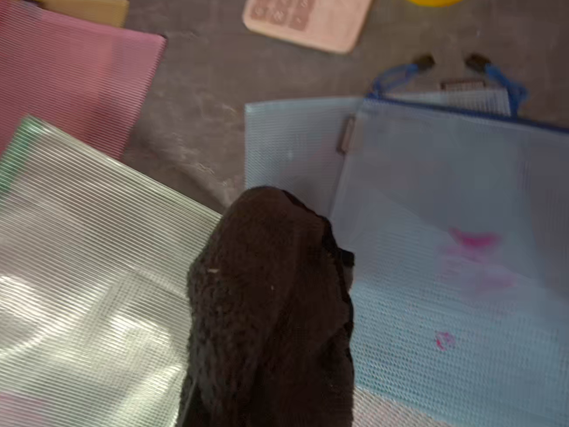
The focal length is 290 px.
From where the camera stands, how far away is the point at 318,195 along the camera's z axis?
0.286m

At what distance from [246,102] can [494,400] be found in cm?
31.4

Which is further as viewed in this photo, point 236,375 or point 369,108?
point 369,108

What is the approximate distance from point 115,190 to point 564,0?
1.421 ft

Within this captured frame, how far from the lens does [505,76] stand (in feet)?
1.005

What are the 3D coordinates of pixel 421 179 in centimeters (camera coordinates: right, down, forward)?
(11.8, -2.9, 28.8)

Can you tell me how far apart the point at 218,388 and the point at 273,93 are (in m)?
0.282

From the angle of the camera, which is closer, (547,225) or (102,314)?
(102,314)

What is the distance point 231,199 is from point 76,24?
0.973 feet

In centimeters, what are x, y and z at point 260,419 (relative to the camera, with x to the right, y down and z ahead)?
(-0.6, 4.5, 7.0)

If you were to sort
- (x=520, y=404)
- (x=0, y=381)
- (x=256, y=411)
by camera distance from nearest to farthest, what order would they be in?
(x=256, y=411) < (x=0, y=381) < (x=520, y=404)

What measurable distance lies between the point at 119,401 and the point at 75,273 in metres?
0.100

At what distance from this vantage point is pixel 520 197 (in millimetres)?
284

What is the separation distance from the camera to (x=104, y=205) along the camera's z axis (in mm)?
211

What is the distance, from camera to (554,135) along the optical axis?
294mm

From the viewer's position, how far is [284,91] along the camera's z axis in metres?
0.307

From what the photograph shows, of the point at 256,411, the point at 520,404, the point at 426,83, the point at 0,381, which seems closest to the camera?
the point at 256,411

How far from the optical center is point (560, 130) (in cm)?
29.5

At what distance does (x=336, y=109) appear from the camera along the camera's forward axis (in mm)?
302

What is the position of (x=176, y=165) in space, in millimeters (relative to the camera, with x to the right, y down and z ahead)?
(-114, -47, 293)

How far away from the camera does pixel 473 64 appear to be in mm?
309

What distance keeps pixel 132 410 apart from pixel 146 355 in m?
0.044

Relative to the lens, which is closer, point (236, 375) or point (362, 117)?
point (236, 375)
